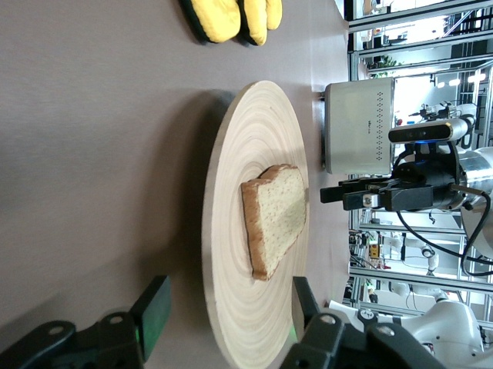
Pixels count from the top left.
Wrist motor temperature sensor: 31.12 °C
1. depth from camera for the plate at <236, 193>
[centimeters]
31.0 cm
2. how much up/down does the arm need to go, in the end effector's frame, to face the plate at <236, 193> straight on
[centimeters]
up: 4.4 cm
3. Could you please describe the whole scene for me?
A slice of bread lies on a round, pale wooden plate on a smooth greyish-brown surface, with some yellow and black items and a white box-like object nearby. Dark gripper fingers reach in from the edge of the view, and robot arms and metal framing can be seen in the background. The picture appears turned on its side.
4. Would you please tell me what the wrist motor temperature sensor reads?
The wrist motor temperature sensor reads 31.12 °C.
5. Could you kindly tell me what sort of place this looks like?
It looks like a robotics lab or workshop.
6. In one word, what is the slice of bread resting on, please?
Plate
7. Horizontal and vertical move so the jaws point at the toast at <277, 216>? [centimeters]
right: 4.5 cm, up: 1.0 cm
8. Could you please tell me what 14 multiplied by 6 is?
14 multiplied by 6 is 84.
